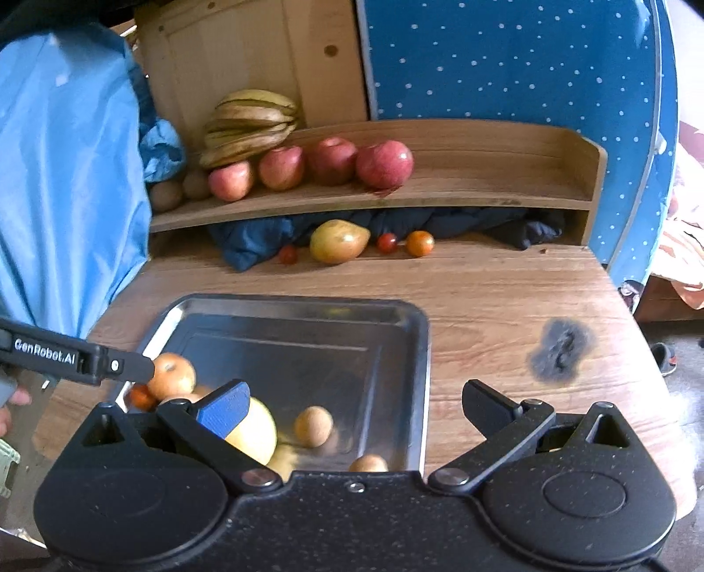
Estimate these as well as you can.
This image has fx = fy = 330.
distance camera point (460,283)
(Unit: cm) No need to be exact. Around 35 cm.
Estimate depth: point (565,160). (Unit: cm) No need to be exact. Around 38 cm.
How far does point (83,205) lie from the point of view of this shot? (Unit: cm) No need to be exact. Around 34 cm.
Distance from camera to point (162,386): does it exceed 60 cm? No.
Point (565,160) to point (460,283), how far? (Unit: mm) Around 269 mm.
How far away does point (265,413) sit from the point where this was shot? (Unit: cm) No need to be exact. Around 22 cm.
